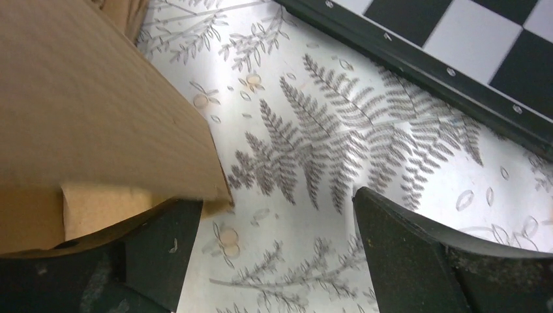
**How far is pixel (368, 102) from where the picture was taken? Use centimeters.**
It's about 16.0 cm away.

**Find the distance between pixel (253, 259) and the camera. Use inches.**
Depth: 6.0 in.

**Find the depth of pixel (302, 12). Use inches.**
5.8 in, roughly.

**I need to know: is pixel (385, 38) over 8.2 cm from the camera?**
Yep.

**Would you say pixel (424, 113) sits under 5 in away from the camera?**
Nope.

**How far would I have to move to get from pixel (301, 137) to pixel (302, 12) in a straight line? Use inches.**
~2.6 in

